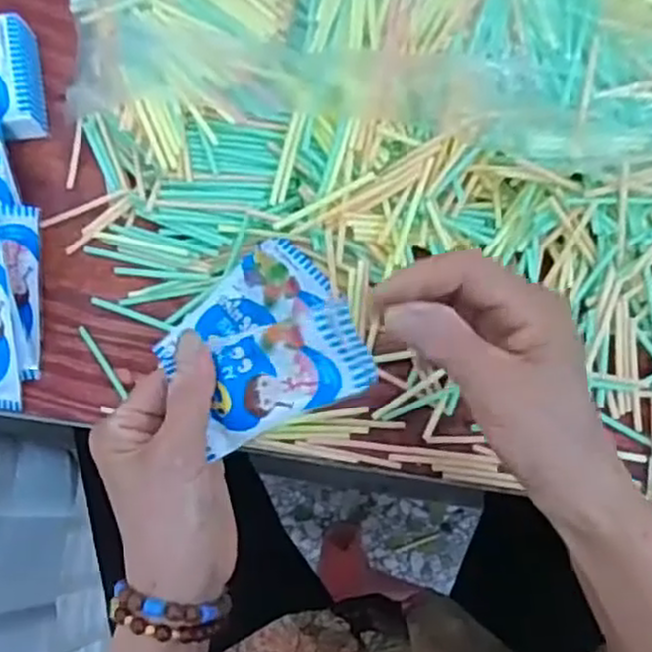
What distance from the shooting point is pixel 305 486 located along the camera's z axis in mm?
1033

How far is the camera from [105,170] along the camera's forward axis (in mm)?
482

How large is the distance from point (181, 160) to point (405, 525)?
711 millimetres

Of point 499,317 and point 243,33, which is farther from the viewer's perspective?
point 243,33

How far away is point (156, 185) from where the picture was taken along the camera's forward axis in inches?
18.34

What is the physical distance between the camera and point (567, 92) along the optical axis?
1.415ft

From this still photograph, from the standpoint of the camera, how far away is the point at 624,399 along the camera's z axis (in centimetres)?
43.3

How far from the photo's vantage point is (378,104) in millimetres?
441

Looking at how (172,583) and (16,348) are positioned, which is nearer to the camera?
(172,583)

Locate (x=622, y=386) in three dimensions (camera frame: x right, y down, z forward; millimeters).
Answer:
(166, 37, 433)

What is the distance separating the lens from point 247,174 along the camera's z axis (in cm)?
45.4

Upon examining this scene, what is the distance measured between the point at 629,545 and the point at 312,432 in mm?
185

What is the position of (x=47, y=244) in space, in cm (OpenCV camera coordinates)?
(-17.7, -4.8, 47.7)

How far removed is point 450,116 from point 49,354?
0.912 ft

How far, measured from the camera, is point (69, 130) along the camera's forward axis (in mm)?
488

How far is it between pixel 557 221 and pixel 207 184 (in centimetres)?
20.0

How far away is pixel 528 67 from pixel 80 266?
0.933 ft

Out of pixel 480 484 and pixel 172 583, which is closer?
pixel 172 583

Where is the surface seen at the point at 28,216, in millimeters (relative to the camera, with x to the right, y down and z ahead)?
(-182, -63, 461)

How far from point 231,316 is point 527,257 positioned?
174 millimetres

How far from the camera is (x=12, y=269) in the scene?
0.459m
